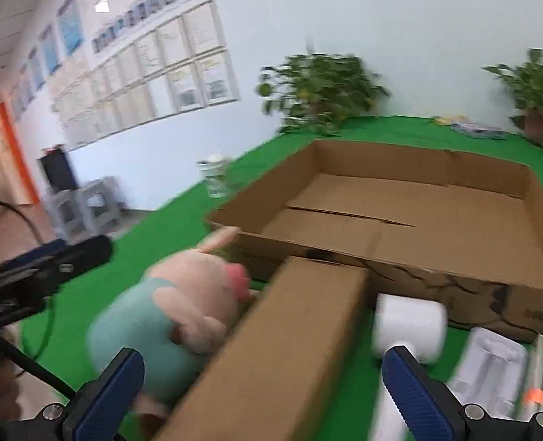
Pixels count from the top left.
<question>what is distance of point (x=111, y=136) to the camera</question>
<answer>Estimated at 108.8 inches.</answer>
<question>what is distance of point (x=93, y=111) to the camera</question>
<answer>Estimated at 106.8 inches.</answer>
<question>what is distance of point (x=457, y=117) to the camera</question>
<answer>Estimated at 46.7 inches.</answer>
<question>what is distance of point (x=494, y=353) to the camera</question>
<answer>Estimated at 9.0 inches.</answer>
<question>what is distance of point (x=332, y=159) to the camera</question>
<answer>Estimated at 27.5 inches.</answer>
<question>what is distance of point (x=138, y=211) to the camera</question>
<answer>Estimated at 123.8 inches.</answer>
